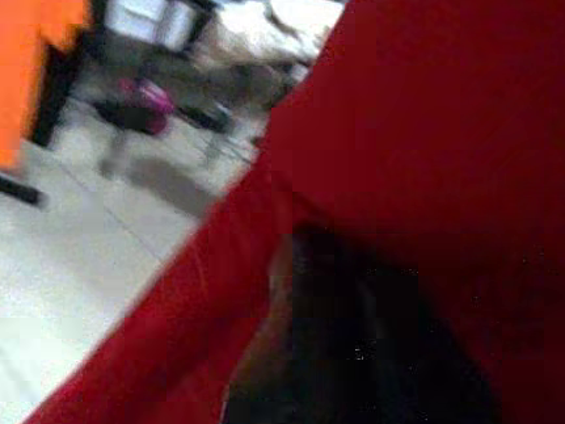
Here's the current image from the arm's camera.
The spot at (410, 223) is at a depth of 0.078 meters.
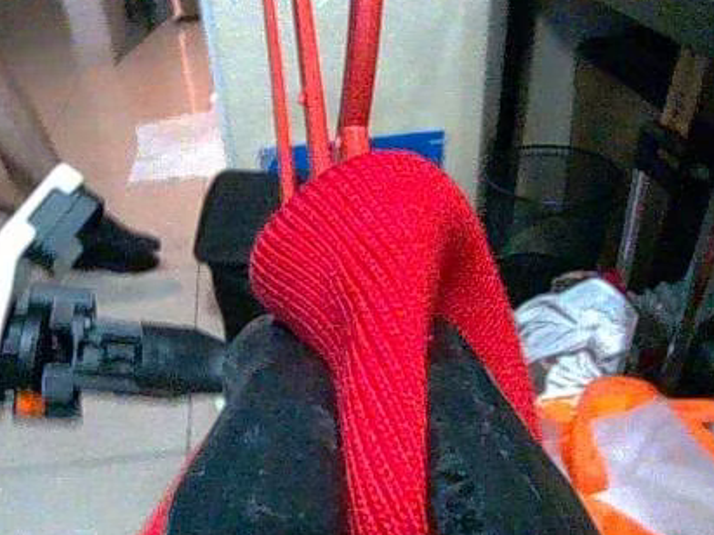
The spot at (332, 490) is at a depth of 0.060 meters.
